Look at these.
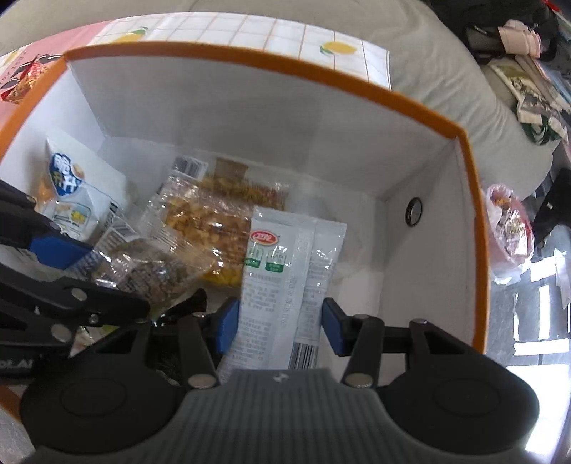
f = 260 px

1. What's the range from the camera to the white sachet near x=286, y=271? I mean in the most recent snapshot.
5.7 inches
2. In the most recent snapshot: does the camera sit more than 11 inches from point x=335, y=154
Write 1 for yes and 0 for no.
0
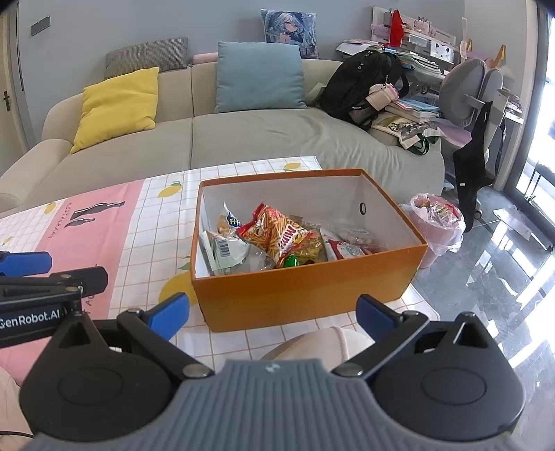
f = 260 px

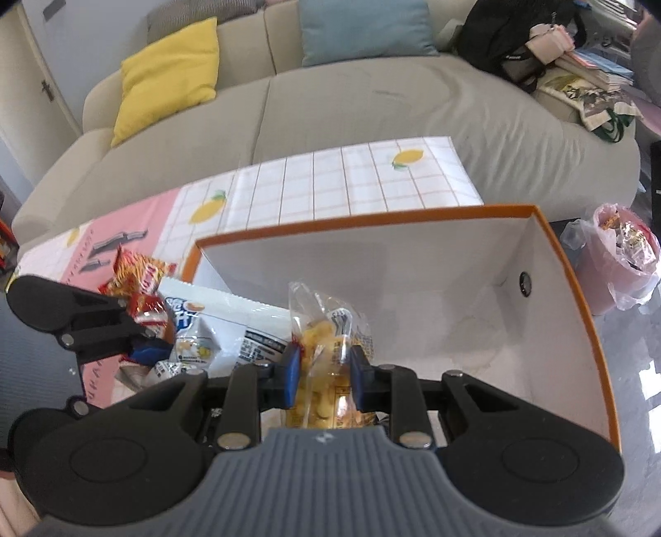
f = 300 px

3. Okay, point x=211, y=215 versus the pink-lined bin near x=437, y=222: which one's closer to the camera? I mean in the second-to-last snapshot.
point x=211, y=215
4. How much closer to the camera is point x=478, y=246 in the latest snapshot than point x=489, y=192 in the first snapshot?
10.6 inches
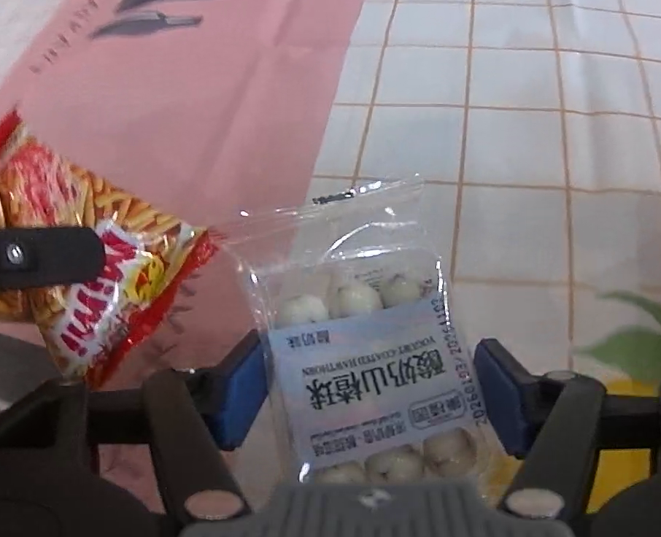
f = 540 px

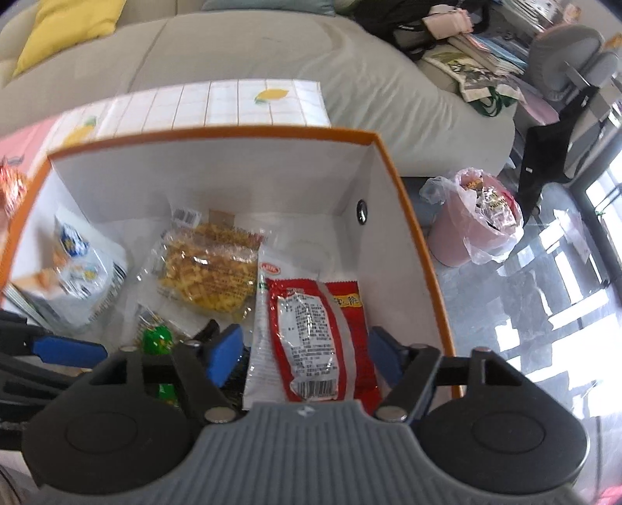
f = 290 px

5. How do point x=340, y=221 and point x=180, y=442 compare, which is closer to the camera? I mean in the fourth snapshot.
point x=180, y=442
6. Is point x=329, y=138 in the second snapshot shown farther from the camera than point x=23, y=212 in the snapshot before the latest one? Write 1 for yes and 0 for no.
1
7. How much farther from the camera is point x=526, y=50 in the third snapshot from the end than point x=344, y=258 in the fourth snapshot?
15.0 inches
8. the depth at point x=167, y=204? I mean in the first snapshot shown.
6.9 inches
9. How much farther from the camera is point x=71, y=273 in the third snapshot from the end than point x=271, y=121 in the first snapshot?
12.4 inches
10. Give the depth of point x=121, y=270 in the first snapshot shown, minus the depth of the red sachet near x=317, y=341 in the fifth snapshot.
-3.5 inches
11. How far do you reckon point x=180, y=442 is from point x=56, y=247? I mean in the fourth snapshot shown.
3.6 inches
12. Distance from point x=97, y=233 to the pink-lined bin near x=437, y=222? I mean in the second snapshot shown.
40.9 inches
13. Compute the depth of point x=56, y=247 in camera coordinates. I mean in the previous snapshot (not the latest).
5.5 inches
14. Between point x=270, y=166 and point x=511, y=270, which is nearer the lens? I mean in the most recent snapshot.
point x=270, y=166
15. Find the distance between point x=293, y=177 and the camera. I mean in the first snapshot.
9.0 inches
